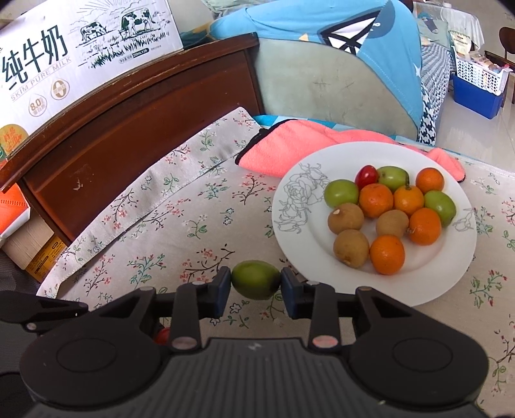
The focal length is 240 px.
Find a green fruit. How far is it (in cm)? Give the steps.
Position in the image: (256, 280)
Edge pixels: (256, 259), (256, 300)
Apparent size = 300 - 259 = 41 px
Actual size ~ 2.3 cm
Depth = focal length * actual size / apparent size = 240 * 2.3 / 41 = 13.5 cm
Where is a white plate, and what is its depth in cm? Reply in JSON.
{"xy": [290, 225], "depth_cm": 21.0}
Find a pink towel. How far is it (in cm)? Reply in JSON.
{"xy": [290, 145], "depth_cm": 29.1}
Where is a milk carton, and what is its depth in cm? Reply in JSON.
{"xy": [80, 48], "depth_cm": 21.6}
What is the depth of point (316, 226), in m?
0.211
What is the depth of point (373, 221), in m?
0.196
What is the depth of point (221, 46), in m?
0.324
